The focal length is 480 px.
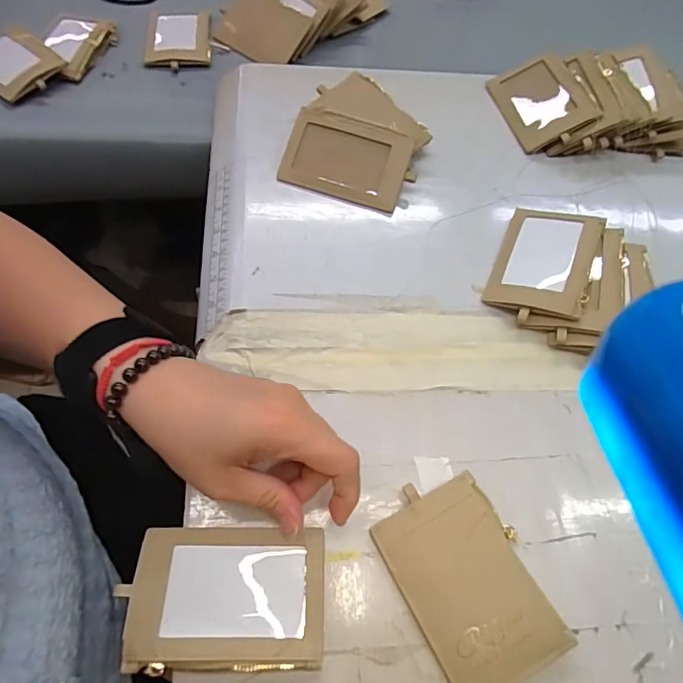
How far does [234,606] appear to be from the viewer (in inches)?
11.00

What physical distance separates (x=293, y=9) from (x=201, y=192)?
0.811ft

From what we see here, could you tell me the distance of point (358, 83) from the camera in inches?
18.66

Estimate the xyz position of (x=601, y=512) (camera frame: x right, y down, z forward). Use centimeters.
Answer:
(17.0, 11.2, 31.6)

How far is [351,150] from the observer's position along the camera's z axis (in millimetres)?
444

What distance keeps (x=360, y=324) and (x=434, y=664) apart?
0.740 ft

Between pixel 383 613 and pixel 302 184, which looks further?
pixel 302 184

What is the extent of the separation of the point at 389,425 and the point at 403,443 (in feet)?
0.052

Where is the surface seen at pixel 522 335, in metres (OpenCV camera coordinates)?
(0.144, -0.005, 0.386)

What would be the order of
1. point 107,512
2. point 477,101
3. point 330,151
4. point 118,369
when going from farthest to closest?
point 477,101 > point 330,151 > point 107,512 > point 118,369

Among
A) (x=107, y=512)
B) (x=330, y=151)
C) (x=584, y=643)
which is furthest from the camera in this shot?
(x=330, y=151)

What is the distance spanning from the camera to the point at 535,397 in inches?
14.21

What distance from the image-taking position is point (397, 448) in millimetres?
336

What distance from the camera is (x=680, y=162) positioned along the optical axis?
0.508 m

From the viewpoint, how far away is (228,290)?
1.274 feet

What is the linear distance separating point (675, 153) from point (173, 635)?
61.6cm

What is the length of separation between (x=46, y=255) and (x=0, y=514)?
0.163 m

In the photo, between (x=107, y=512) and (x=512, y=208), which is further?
(x=512, y=208)

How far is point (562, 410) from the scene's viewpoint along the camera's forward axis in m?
0.358

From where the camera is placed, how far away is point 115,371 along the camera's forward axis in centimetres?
25.5

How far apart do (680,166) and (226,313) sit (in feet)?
1.614

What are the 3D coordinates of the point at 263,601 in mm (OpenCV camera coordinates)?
(-45, 151, 281)

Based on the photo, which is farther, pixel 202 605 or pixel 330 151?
pixel 330 151
